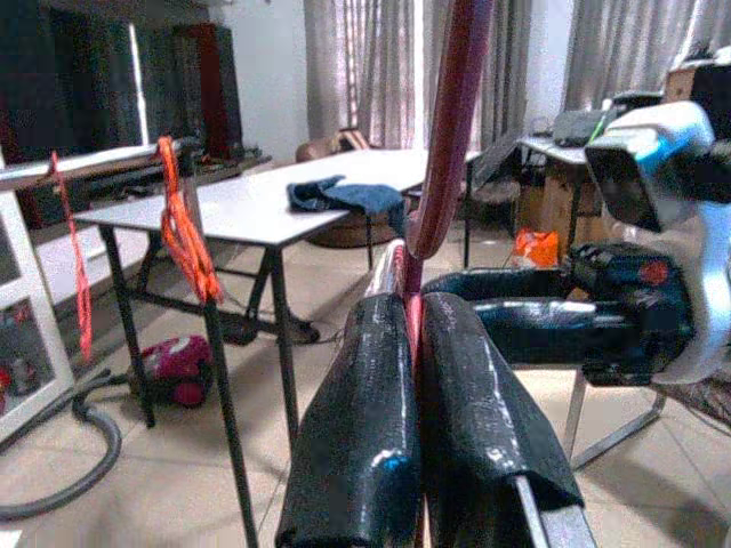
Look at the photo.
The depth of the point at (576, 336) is 17 cm.
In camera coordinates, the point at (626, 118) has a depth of 19 cm.
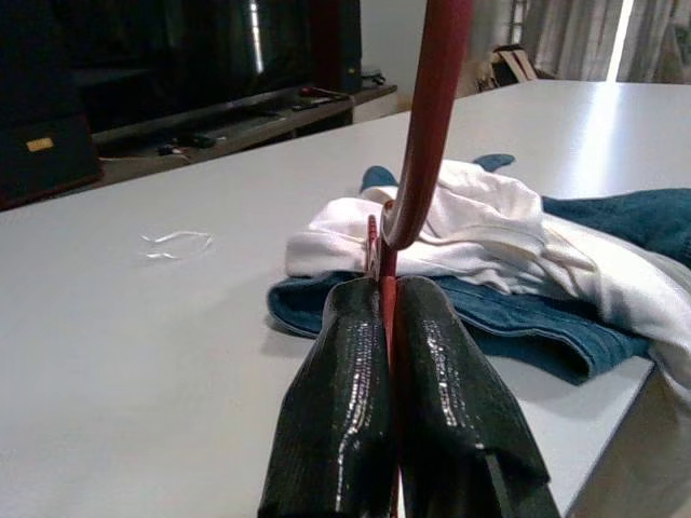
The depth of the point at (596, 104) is 92 cm.
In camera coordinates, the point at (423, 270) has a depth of 27 cm.
